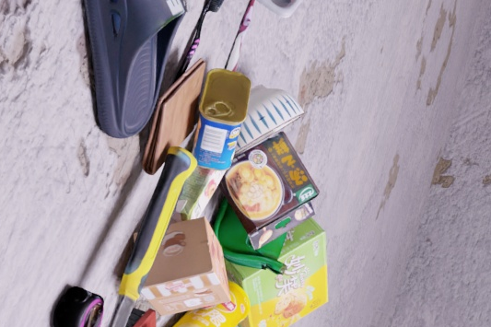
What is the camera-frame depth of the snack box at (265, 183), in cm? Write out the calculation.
Opposite edges: (247, 150), (292, 228)
Actual size across the line of sight ≈ 12.6 cm
Apparent size = √((292 − 247)² + (228 − 150)²) = 90 px
Focal length ≈ 850 px
Distance = focal length × actual size ÷ apparent size = 850 × 12.6 ÷ 90 = 119.0 cm
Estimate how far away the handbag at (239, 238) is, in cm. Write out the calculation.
Opposite edges: (212, 221), (285, 265)
Actual size across the line of sight ≈ 12.5 cm
Apparent size = √((285 − 212)² + (265 − 221)²) = 85 px
Distance = focal length × actual size ÷ apparent size = 850 × 12.5 ÷ 85 = 125.0 cm
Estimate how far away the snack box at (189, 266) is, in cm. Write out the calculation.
Opposite edges: (182, 221), (182, 312)
Actual size across the line of sight ≈ 11.2 cm
Apparent size = 312 − 221 = 91 px
Distance = focal length × actual size ÷ apparent size = 850 × 11.2 ÷ 91 = 104.6 cm
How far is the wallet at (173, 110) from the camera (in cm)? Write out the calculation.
Opposite edges: (196, 62), (154, 174)
Actual size across the line of sight ≈ 13.9 cm
Apparent size = √((196 − 154)² + (174 − 62)²) = 120 px
Distance = focal length × actual size ÷ apparent size = 850 × 13.9 ÷ 120 = 98.5 cm
